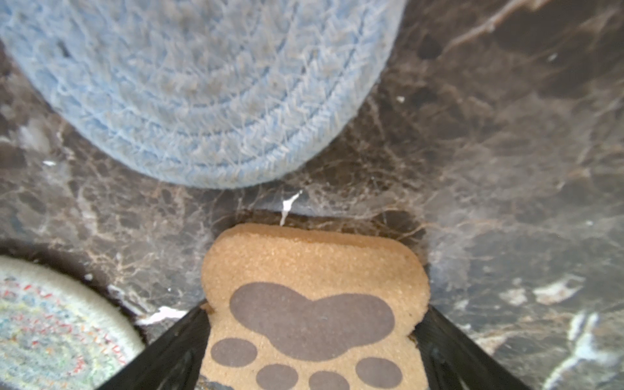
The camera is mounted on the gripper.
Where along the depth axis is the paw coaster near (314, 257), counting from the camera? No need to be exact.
~8 centimeters
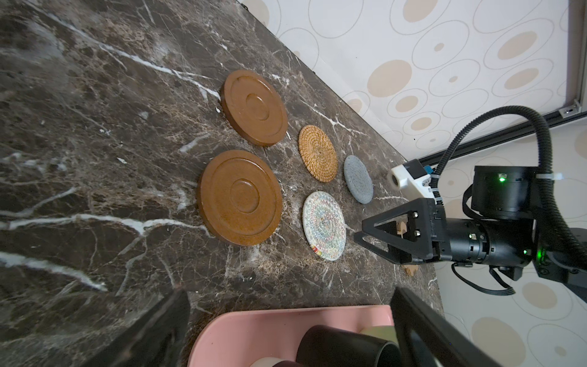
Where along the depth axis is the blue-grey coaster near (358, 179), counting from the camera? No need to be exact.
~45 centimeters
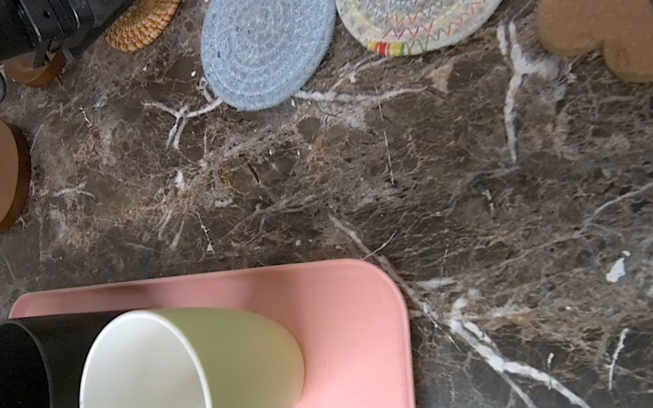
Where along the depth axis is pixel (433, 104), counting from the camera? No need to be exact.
~25 centimeters
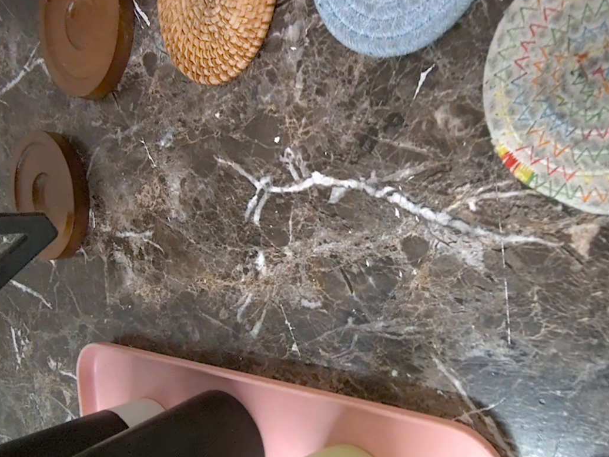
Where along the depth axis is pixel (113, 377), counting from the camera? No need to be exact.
~39 centimeters
